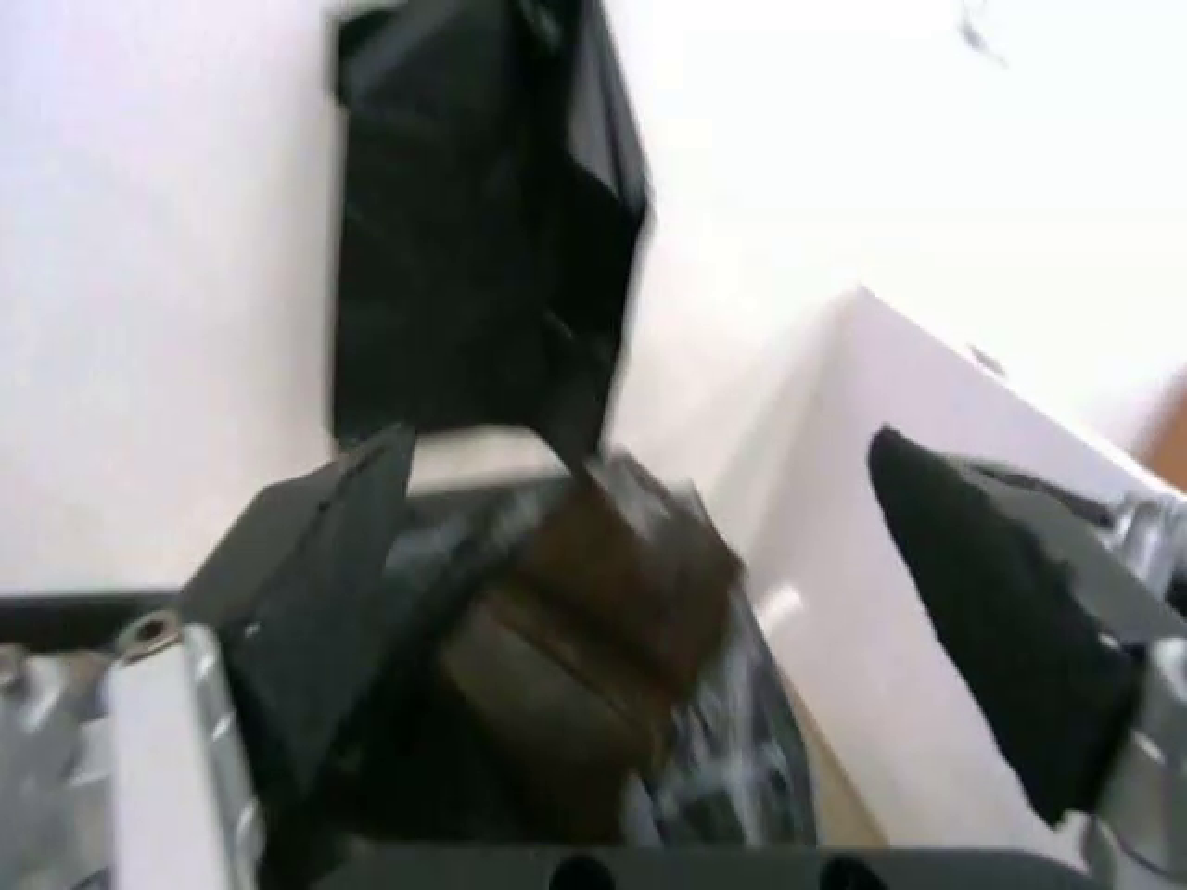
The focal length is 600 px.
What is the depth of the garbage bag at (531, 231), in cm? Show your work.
True span: about 24.2 cm
Edge pixels: (342, 229), (638, 233)
Apparent span = sqrt((638 - 342)^2 + (233 - 229)^2) = 296 px
Distance = focal length * true span / apparent span = 600 * 24.2 / 296 = 49.1 cm
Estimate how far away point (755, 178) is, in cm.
66.7
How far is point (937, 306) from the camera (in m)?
0.879
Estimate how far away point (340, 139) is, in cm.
45.1
